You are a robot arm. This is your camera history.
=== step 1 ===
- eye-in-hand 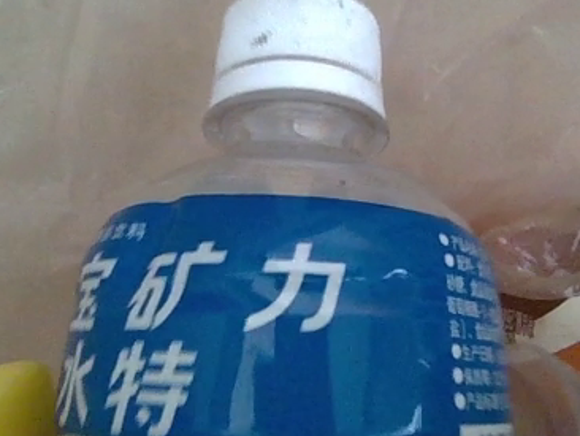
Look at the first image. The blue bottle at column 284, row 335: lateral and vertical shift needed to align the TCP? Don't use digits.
one centimetre left; two centimetres up
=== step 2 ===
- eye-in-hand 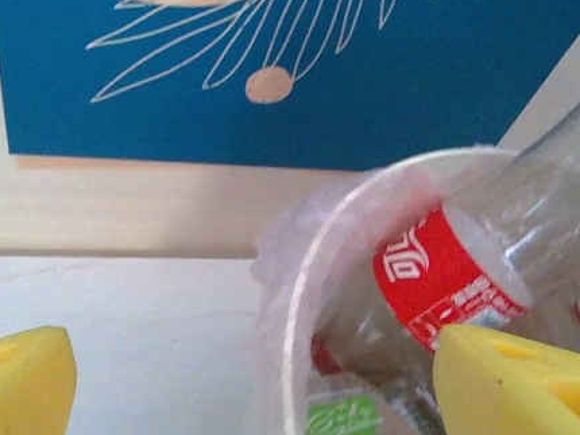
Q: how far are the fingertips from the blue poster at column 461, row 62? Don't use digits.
thirty-seven centimetres
